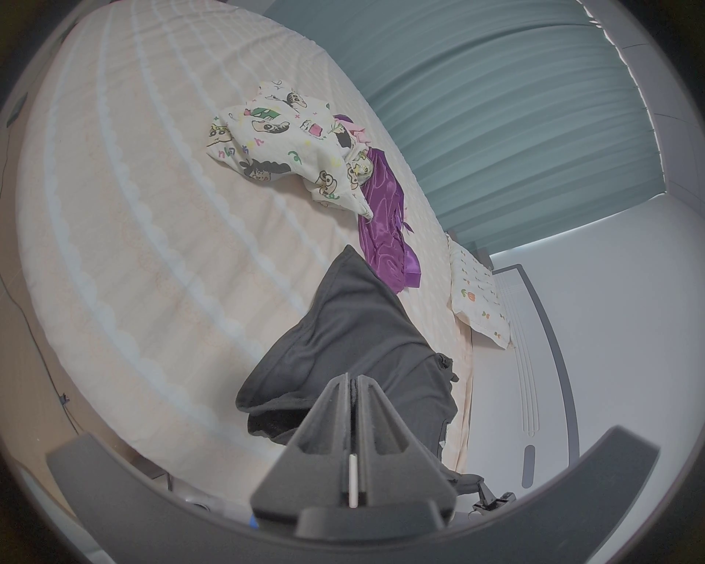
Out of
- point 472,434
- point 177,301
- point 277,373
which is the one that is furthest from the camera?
point 472,434

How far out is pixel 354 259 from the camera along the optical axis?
0.308m

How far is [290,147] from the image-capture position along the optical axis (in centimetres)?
19.3

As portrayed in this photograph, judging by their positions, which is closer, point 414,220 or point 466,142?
point 414,220

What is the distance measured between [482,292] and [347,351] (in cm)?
91.1

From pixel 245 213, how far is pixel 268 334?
13.9 cm

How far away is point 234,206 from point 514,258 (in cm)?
174.9

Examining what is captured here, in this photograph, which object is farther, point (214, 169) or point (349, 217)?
point (349, 217)

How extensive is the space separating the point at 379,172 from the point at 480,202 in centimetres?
137.1

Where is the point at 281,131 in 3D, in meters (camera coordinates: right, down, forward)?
(-0.084, -0.181, 0.184)

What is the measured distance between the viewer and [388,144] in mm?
841

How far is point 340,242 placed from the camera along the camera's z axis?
314mm

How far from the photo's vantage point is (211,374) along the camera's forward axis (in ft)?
0.430

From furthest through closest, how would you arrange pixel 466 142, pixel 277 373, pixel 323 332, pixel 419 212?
pixel 466 142, pixel 419 212, pixel 323 332, pixel 277 373

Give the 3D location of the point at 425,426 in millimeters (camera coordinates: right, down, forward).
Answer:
(174, 339, 365)

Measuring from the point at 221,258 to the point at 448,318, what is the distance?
764 millimetres

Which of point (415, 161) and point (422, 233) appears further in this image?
point (415, 161)

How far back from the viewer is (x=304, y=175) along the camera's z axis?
0.230 meters

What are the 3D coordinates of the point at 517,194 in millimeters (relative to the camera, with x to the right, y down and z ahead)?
(1285, -680, 1097)

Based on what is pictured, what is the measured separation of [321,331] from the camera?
229 millimetres

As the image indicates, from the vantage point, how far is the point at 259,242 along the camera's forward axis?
20.4cm

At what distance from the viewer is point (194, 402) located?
112 mm

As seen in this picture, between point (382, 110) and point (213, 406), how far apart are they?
1758 millimetres
